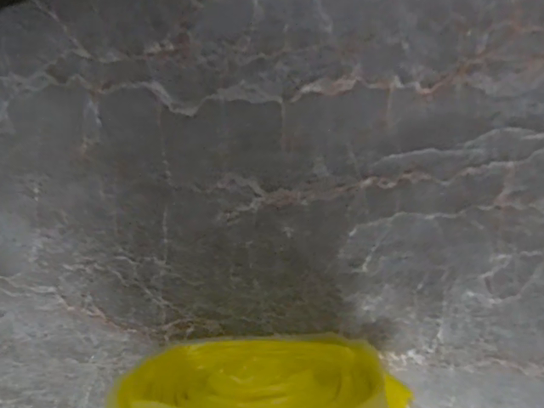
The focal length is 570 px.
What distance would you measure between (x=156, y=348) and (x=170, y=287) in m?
0.016

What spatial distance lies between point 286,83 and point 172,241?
0.143ft

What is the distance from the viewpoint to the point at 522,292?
5.52 inches

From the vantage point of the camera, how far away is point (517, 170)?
5.39 inches

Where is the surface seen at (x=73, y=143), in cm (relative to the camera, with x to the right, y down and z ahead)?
(-4.7, -1.3, 13.5)

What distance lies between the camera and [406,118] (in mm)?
135

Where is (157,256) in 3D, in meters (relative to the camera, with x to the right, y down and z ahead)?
(-0.028, 0.013, 0.139)

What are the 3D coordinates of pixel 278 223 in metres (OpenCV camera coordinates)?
(0.001, 0.005, 0.138)

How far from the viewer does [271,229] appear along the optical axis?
0.138 meters

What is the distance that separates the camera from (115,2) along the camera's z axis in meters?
0.132

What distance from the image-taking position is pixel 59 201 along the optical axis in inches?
5.39

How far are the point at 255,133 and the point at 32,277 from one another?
65 mm

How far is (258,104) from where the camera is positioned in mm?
135

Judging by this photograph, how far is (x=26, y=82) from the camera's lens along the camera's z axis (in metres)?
0.133

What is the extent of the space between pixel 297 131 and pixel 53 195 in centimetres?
6.0

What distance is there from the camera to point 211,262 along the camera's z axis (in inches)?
5.47
